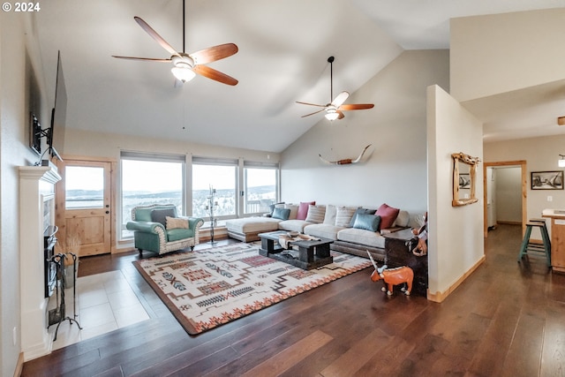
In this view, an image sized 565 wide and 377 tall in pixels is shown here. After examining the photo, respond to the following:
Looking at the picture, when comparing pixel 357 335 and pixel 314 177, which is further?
pixel 314 177

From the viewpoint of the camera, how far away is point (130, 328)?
2369 millimetres

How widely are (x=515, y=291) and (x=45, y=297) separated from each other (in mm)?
5158

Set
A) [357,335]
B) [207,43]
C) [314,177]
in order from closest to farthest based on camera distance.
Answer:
[357,335]
[207,43]
[314,177]

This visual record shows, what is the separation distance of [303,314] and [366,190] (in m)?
3.86

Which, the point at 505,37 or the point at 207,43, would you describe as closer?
the point at 505,37

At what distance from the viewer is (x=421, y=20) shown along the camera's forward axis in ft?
11.8

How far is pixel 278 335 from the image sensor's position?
7.36ft

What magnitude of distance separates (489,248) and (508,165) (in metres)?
2.24

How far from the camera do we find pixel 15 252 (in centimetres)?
184

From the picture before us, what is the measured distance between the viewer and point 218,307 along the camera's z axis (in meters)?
2.73

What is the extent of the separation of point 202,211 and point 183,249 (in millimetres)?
1466

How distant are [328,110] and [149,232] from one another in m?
4.00

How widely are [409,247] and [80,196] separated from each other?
5877 millimetres

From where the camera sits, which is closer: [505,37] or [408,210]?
[505,37]

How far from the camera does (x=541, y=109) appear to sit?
360 cm

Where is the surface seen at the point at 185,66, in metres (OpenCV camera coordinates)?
(-1.05, -1.32, 2.67)

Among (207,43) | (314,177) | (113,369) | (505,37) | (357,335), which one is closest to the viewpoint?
(113,369)

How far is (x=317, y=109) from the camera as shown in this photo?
6.21 metres

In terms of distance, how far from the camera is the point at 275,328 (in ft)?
7.70

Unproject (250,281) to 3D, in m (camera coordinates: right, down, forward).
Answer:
(-0.45, 1.31, 3.47)

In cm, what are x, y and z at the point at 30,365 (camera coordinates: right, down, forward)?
(-194, 136, 190)

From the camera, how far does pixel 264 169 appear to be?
7.87 m
